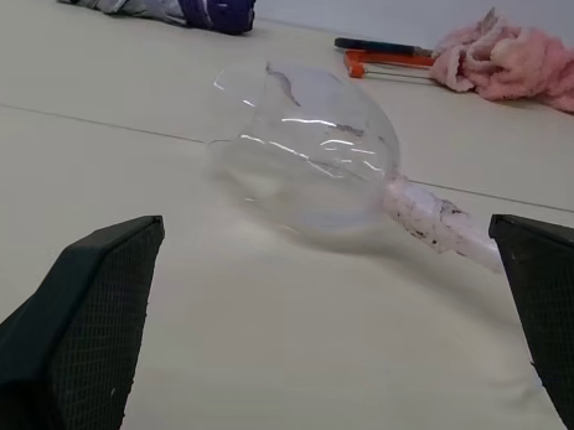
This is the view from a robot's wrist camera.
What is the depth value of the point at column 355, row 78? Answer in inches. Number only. 18.8
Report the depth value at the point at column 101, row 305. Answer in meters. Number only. 0.071
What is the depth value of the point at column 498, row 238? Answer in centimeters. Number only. 10.2
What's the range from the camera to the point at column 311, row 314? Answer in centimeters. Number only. 18.7
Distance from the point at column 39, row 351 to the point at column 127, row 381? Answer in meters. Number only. 0.024
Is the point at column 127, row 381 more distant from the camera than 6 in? no
